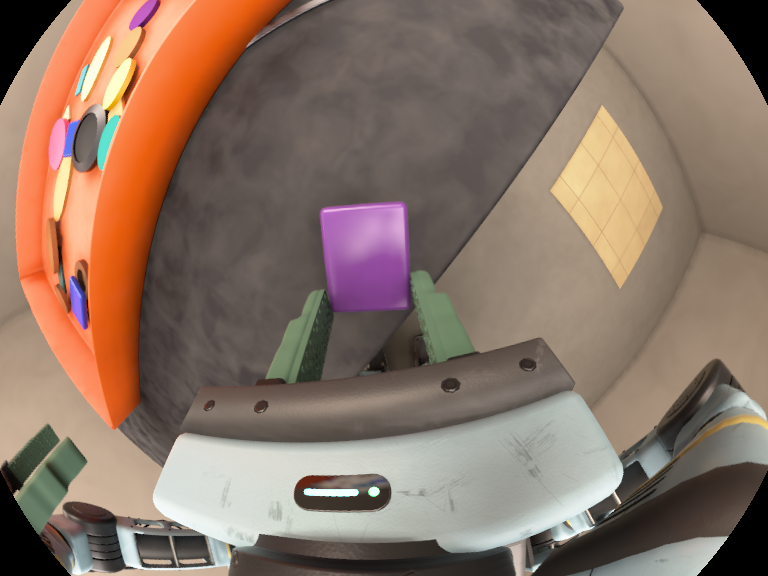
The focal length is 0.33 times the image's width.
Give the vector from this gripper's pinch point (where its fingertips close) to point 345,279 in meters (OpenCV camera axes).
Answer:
(-0.013, -0.009, -0.010)

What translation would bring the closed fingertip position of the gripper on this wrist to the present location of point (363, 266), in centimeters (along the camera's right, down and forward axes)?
(-0.3, -1.6, -1.3)

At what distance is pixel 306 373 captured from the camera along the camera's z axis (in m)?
0.096

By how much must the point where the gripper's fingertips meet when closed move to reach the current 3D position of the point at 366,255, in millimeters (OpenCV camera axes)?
(-1, -22, -15)

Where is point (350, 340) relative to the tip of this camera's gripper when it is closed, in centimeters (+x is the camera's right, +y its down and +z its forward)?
(-2.2, 4.3, 7.4)

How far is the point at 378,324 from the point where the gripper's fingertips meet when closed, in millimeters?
74

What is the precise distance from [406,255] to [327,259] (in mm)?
44

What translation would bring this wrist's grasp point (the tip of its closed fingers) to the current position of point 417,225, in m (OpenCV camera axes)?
(0.034, -0.053, 0.041)

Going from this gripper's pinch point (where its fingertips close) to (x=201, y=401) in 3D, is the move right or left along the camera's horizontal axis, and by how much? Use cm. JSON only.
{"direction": "left", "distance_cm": 5.0}

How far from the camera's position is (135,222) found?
15.6 cm

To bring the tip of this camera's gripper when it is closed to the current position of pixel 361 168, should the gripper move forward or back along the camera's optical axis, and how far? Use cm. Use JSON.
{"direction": "forward", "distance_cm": 2.7}

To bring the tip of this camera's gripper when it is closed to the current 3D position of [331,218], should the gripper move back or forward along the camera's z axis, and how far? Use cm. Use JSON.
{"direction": "back", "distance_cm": 2.1}

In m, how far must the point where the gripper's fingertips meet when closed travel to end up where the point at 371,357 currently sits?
0.102

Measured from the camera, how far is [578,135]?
0.748m

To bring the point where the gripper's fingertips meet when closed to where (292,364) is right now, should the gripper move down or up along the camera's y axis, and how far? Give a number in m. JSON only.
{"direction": "down", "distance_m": 0.026}

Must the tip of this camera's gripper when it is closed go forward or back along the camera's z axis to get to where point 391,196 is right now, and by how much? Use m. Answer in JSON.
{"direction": "forward", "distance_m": 0.034}

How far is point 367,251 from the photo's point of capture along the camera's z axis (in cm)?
13.7

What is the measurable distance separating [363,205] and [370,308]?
5.8 centimetres

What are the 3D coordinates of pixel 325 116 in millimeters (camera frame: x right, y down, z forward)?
(-46, -134, 166)
